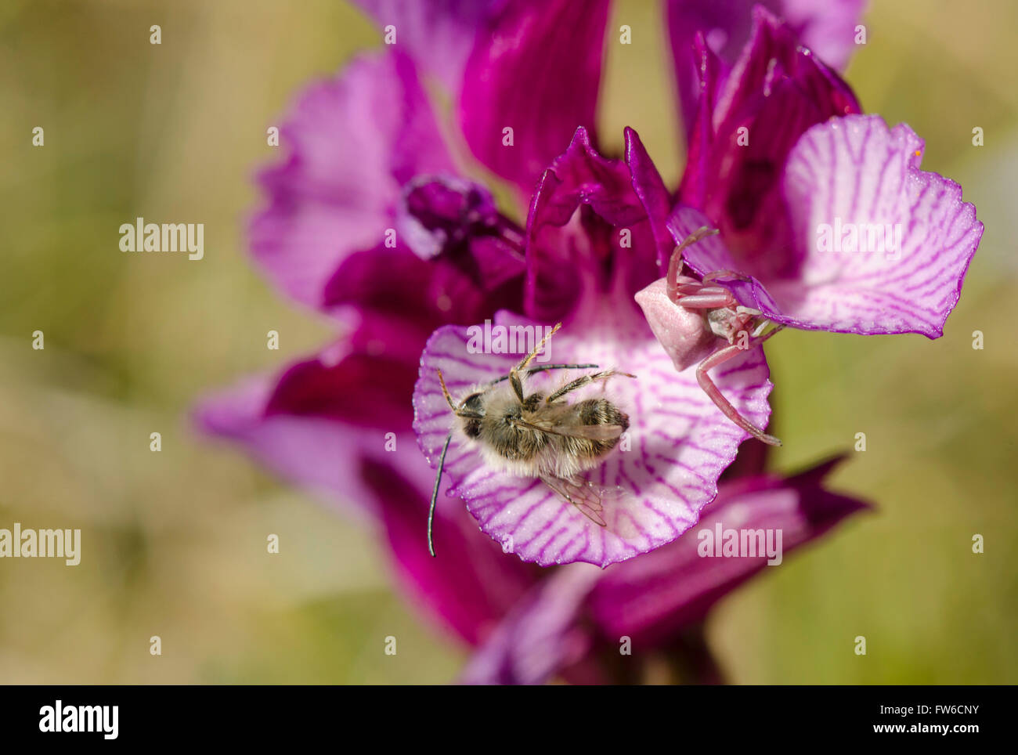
<question>The pale pink crab spider at pixel (719,323) to the magenta petal at pixel (630,475), how far? Answer in a sentence.</question>
<answer>Taking depth into account, the pale pink crab spider at pixel (719,323) and the magenta petal at pixel (630,475) are 10 mm apart.</answer>
<question>How long would the magenta petal at pixel (630,475) be if I held it up to a ruler? Answer in a sentence.</question>
<answer>The estimated length of the magenta petal at pixel (630,475) is 19 mm.</answer>
